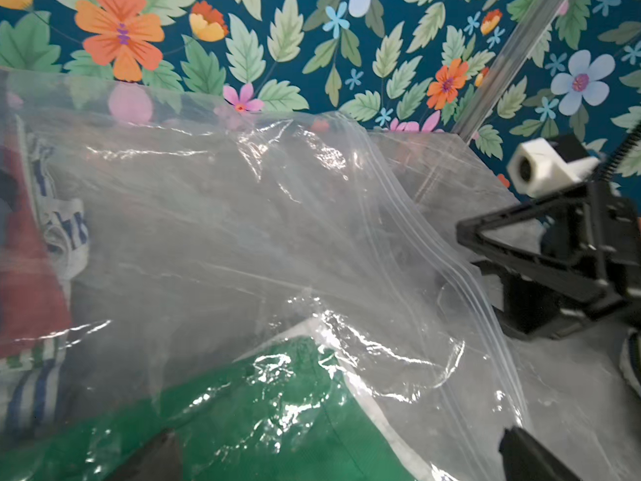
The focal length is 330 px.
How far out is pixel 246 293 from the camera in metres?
0.284

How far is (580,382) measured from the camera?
1.080 feet

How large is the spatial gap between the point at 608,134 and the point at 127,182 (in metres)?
0.663

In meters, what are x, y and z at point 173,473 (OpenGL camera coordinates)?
(-0.041, -0.062, -0.095)

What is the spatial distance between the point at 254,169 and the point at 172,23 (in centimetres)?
14.9

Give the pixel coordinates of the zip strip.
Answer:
[467,277]

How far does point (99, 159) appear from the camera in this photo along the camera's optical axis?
1.102 feet

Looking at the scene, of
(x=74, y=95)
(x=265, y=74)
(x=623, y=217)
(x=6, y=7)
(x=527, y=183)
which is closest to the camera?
(x=623, y=217)

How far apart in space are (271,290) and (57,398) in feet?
0.488

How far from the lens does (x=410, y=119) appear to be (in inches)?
22.79

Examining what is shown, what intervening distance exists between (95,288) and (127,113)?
8.46 inches

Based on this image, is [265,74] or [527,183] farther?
[265,74]

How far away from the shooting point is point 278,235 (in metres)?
0.334

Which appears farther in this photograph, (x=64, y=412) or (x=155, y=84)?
(x=155, y=84)

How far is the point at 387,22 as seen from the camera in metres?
0.439

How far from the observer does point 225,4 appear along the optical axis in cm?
35.7

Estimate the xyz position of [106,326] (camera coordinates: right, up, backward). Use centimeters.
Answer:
(-14.5, -5.6, -23.9)

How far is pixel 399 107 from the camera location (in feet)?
1.802
